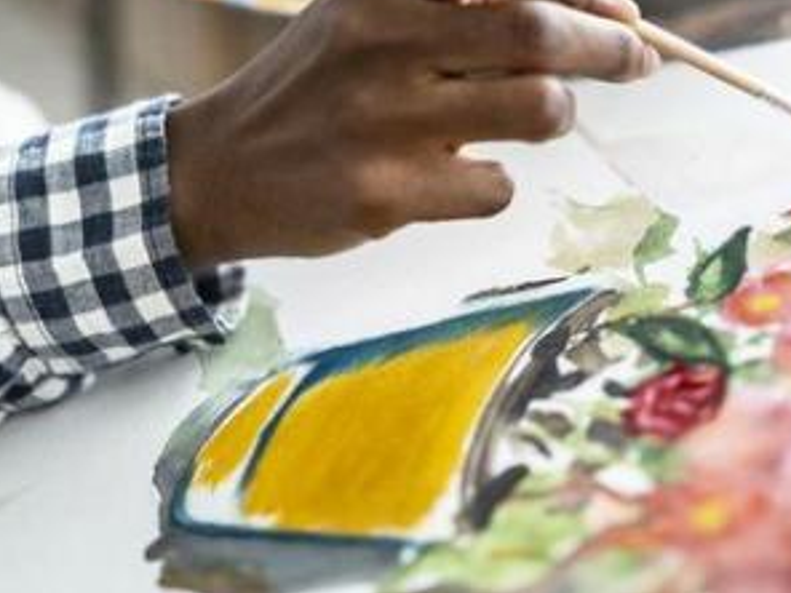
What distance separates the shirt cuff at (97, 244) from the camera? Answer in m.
Depth: 1.19 metres.

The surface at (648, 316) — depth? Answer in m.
It's 1.18 metres away.

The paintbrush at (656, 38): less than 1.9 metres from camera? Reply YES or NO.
YES

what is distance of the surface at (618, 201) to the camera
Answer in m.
The depth is 1.27 metres.

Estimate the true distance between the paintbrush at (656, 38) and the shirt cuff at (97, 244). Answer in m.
About 0.22 metres, straight-line.

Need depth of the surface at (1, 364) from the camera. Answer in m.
Looks like 1.21 metres.

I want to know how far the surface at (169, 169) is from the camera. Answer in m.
About 1.19 metres.

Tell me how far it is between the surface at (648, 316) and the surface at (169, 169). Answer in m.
Straight line: 0.18 metres.

